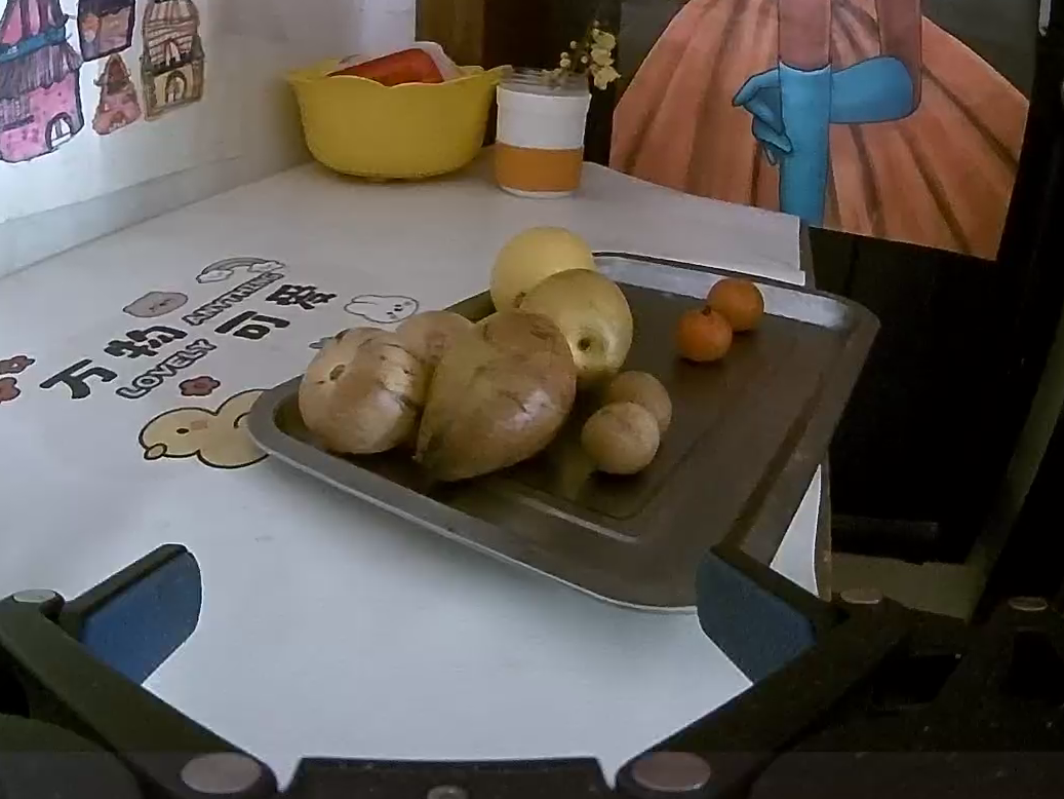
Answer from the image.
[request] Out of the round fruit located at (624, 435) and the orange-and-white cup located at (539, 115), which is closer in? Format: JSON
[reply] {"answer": "round fruit"}
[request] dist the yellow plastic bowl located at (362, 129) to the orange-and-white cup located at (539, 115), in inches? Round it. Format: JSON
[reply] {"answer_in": 6}
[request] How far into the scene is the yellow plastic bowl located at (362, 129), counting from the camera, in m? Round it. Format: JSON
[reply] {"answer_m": 0.63}
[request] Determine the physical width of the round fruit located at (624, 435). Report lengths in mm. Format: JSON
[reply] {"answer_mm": 27}
